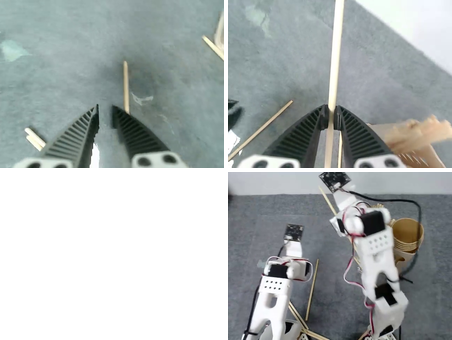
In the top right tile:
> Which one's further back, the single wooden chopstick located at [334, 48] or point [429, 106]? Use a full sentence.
Measured from the camera, the farther of the single wooden chopstick located at [334, 48] and point [429, 106] is point [429, 106].
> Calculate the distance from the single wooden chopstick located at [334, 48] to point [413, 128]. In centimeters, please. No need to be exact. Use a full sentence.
The actual distance between the single wooden chopstick located at [334, 48] and point [413, 128] is close to 13 cm.
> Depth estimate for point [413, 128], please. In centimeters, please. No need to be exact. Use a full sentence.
Along the camera's viewing axis, point [413, 128] is 18 cm out.
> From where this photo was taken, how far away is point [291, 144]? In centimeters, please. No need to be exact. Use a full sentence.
The estimated depth of point [291, 144] from the camera is 9 cm.
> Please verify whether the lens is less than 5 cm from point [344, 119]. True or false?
false
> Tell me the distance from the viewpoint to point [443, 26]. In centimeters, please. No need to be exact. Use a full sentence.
Point [443, 26] sits 32 cm from the camera.
